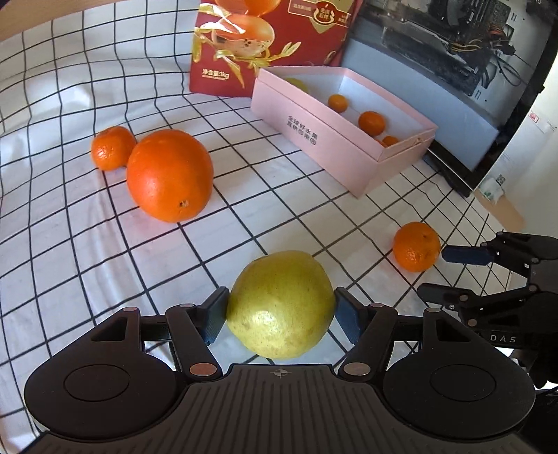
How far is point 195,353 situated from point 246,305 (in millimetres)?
52

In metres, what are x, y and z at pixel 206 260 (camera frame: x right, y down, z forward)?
(-0.055, 0.022, 0.190)

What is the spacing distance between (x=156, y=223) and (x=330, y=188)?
17.5 centimetres

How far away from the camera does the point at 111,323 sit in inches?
2.92

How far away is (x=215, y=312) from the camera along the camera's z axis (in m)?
0.11

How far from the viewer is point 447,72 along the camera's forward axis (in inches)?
14.44

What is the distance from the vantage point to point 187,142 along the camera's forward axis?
0.559 feet

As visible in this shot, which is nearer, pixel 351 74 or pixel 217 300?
pixel 217 300

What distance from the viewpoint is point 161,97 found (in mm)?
310

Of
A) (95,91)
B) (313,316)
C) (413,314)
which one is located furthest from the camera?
(95,91)

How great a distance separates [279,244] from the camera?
21.3 centimetres

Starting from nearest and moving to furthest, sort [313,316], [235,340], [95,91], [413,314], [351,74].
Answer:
[313,316] → [235,340] → [413,314] → [95,91] → [351,74]

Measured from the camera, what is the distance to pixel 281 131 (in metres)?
0.31

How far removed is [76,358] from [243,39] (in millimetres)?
373

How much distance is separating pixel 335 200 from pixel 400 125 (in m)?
0.22

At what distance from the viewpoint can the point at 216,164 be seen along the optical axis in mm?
257

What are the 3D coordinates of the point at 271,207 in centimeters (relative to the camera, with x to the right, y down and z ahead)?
(-0.7, -2.1, 23.6)

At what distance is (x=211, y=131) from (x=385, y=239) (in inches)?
9.10

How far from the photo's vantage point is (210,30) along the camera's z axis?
0.27 meters

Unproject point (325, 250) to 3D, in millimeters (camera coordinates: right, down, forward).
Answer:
(39, 17, 219)

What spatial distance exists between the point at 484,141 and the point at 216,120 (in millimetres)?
379

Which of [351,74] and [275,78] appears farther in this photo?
[351,74]

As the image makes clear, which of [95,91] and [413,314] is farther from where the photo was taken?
[95,91]
